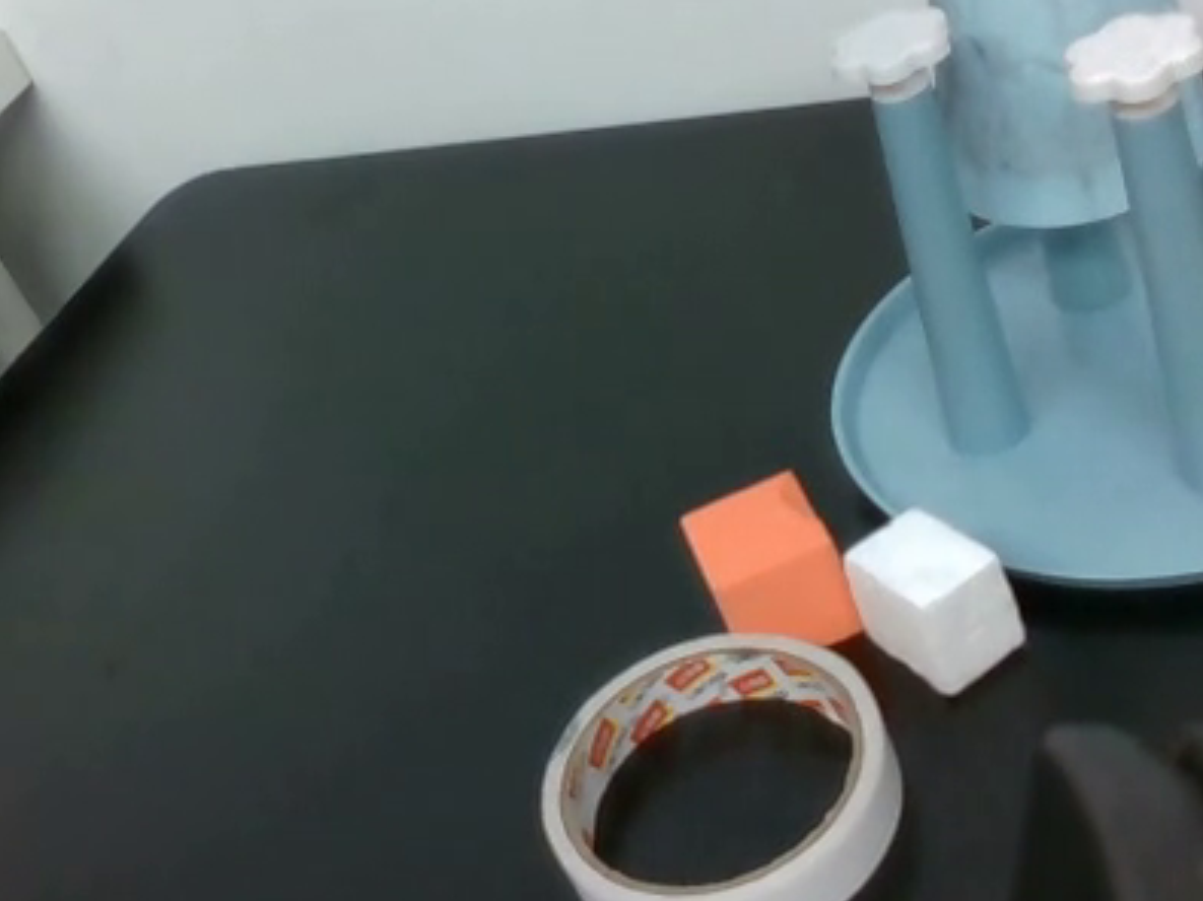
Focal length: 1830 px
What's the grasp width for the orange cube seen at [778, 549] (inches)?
Maybe 1.4in.
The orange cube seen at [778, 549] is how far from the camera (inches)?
18.9in.
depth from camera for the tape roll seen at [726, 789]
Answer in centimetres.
I'd estimate 46.2cm.
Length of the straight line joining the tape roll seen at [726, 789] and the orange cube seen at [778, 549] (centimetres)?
About 6.3cm, straight-line.
